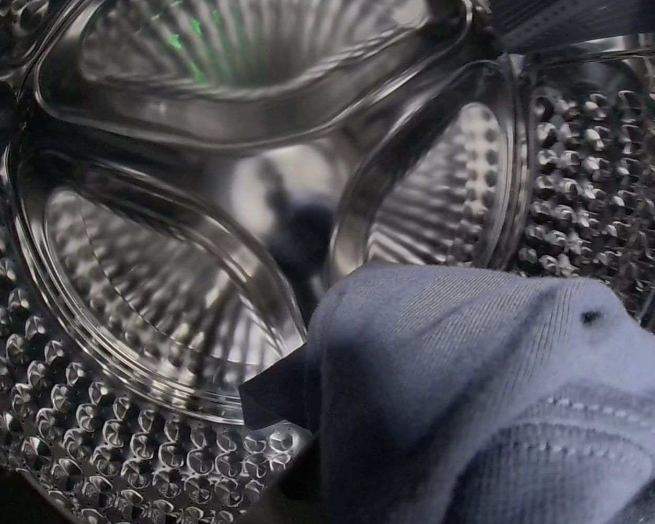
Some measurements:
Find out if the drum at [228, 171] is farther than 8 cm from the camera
yes
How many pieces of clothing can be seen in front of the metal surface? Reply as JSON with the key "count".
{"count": 1}
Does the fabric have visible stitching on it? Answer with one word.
Yes
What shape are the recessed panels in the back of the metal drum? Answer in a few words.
Rounded triangles
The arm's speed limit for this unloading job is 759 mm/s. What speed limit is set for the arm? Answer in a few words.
759 mm/s
